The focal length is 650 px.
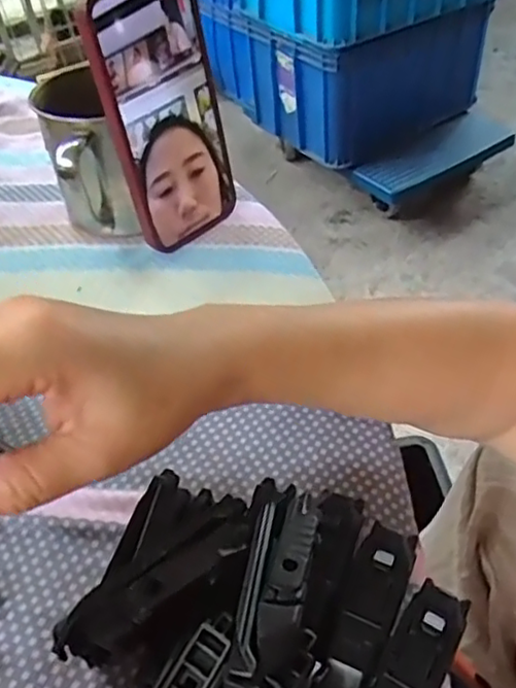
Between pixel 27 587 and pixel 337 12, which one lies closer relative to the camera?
pixel 27 587

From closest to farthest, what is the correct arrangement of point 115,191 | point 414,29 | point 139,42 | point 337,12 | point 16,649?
point 16,649 → point 139,42 → point 115,191 → point 337,12 → point 414,29

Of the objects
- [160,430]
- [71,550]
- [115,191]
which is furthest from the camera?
[115,191]

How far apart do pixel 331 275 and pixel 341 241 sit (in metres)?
0.105

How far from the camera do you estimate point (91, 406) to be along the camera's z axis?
21.5 cm

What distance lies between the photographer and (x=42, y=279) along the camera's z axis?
42.8 cm

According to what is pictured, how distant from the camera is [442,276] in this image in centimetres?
160.8

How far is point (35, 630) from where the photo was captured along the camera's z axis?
273mm

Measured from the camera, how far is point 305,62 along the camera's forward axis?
5.319 feet

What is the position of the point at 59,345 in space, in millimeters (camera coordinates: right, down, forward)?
(-63, 0, 210)

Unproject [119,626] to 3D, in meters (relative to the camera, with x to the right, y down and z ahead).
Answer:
(-0.048, 0.099, 0.234)

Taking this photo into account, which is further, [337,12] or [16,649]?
[337,12]

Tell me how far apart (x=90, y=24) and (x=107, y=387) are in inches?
8.94

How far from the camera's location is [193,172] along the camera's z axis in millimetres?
430

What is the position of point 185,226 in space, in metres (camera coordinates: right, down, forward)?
(-0.049, -0.081, 0.443)

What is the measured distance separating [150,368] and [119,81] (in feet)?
0.699

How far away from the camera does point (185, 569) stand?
23.8 centimetres

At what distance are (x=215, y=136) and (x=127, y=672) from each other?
31.7 centimetres

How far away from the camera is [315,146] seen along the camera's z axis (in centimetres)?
177.8

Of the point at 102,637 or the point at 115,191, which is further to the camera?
the point at 115,191

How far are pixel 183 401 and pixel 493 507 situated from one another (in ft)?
0.765

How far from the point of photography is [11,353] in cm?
20.2

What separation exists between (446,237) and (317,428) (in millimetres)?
1560
